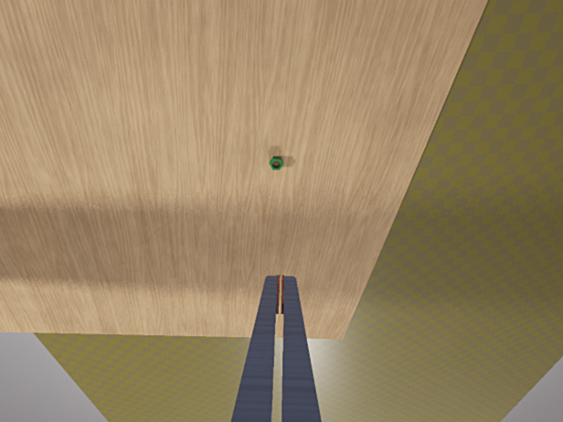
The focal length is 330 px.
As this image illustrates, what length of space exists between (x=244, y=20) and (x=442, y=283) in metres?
0.323

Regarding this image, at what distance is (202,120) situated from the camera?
0.231 m

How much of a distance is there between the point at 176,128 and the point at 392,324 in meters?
0.335

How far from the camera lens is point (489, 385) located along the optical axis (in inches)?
20.44

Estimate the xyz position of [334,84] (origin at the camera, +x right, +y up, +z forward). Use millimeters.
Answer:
(36, 86, 222)

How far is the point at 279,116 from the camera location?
0.765 ft

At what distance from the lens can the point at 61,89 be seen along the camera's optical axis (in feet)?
0.701

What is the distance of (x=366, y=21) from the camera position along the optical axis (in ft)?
0.657

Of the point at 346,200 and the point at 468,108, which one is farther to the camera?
the point at 346,200

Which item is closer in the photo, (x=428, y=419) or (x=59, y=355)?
(x=59, y=355)

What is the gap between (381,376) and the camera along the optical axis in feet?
1.581

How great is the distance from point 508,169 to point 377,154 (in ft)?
0.378

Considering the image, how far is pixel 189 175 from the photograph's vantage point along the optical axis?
10.16 inches

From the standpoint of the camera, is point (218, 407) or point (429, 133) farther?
point (218, 407)

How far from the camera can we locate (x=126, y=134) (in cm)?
23.5

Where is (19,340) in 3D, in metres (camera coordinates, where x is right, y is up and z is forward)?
(-1.489, -0.735, 1.847)

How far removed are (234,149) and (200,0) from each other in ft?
0.314

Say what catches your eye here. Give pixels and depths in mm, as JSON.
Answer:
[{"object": "nut", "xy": [276, 166], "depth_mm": 255}]
